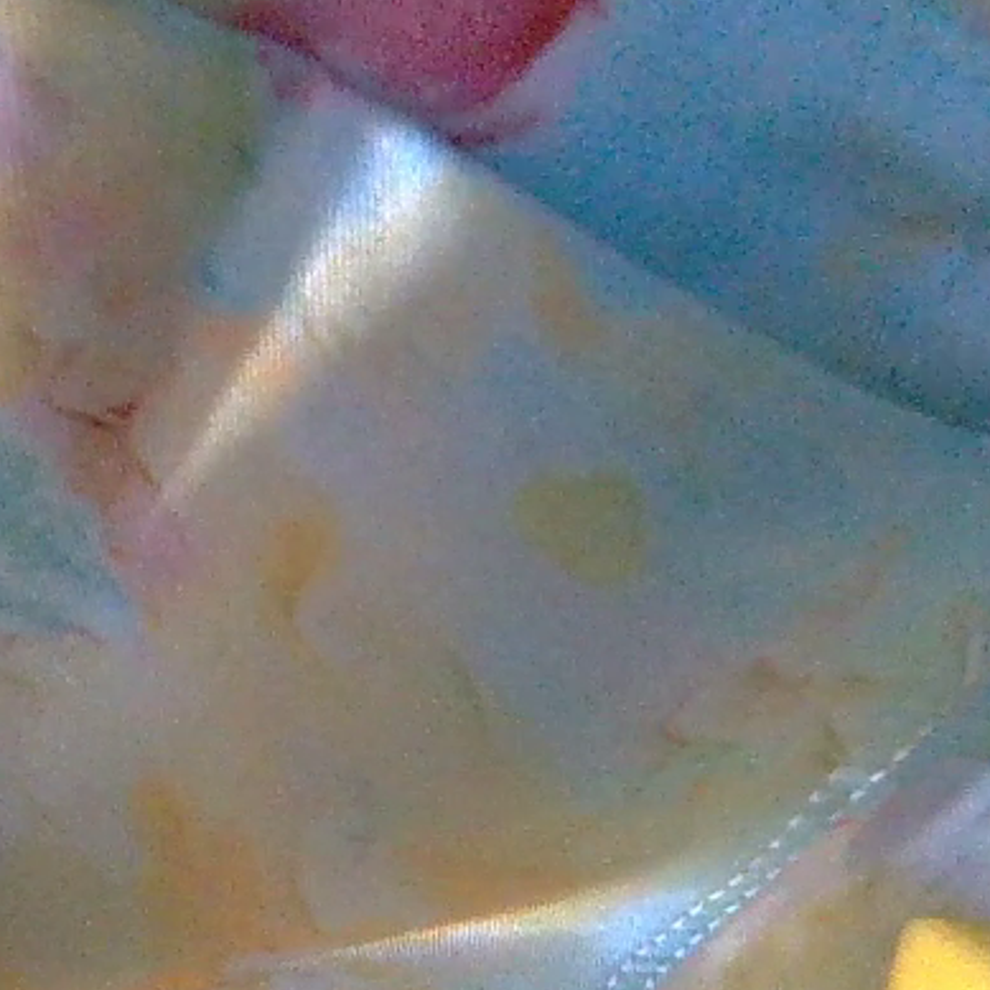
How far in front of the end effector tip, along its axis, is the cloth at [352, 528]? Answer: Still 8 mm.
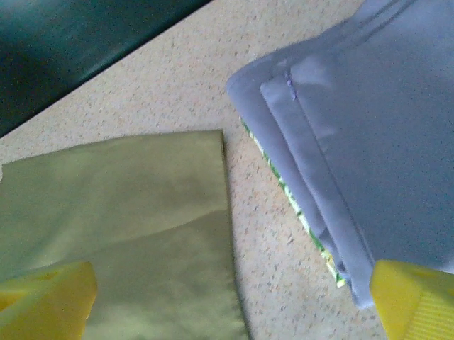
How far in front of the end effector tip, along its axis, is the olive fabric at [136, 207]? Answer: Still 208 mm.
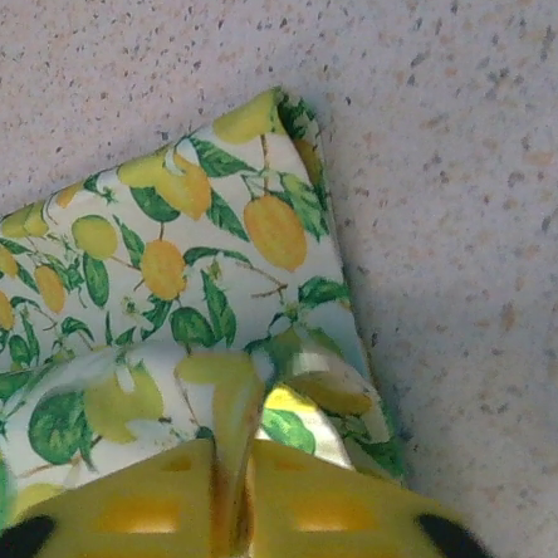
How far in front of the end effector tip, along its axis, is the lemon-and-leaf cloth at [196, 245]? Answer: Still 90 mm.
